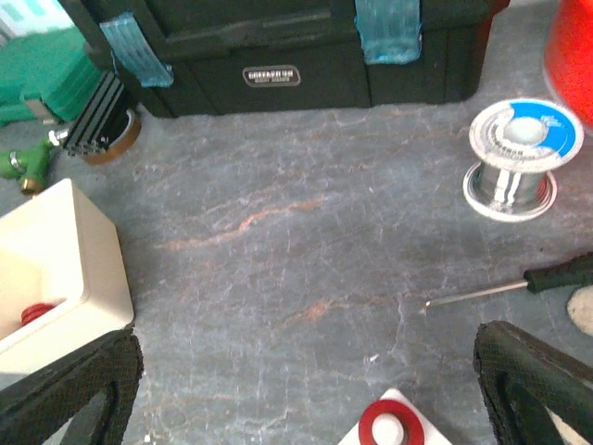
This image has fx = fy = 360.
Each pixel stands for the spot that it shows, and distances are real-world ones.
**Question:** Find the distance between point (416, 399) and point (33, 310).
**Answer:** 12.9in

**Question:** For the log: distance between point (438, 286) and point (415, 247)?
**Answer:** 1.4in

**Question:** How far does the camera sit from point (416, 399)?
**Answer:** 8.8in

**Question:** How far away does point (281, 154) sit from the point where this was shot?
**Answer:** 14.8in

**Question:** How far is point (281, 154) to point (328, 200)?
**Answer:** 3.3in

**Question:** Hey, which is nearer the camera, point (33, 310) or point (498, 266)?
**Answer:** Point (498, 266)

